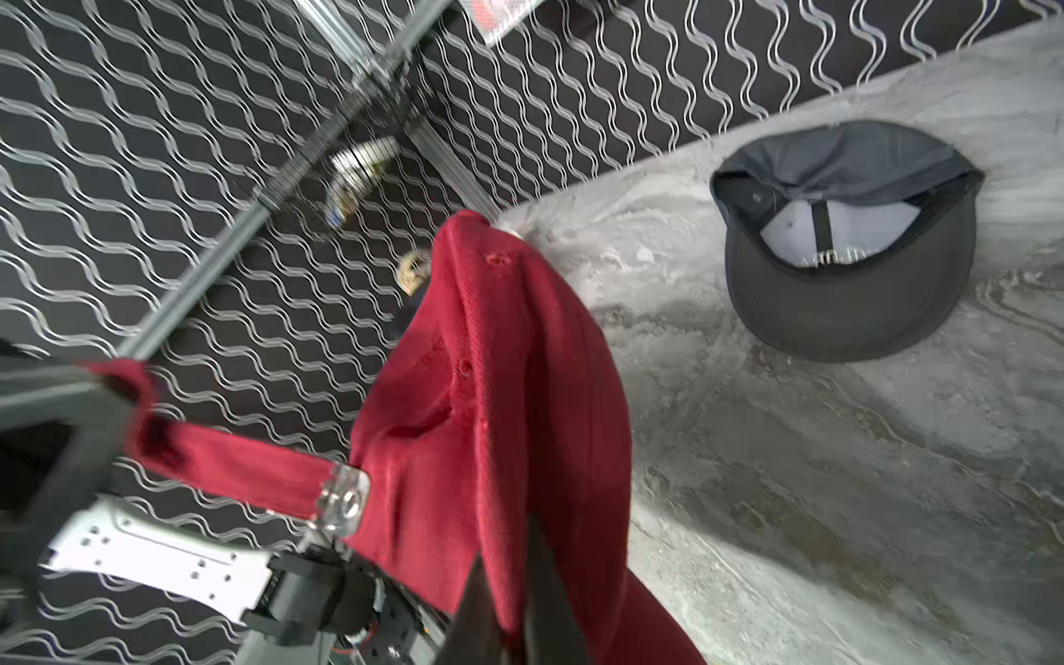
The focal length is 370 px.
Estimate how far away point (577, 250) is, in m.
0.66
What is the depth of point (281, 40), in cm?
69.7
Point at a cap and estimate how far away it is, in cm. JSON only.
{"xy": [848, 201], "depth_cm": 36.9}
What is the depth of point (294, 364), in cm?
70.8
